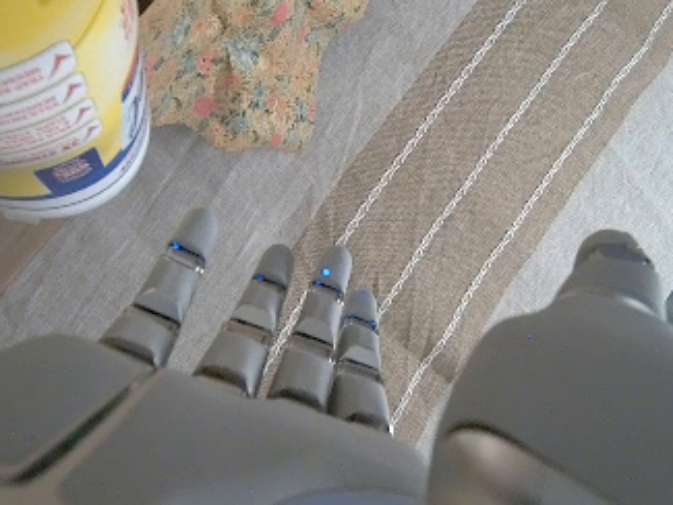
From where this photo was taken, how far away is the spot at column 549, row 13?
Around 31.0 in.
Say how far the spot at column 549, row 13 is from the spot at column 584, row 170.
Around 9.9 in.
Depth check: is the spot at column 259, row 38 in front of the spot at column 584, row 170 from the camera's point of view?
Yep.
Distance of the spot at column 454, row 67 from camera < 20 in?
Nope.
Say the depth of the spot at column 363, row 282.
Around 27.5 in.
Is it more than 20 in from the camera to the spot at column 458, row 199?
Yep.
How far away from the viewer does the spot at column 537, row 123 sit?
Around 30.5 in.
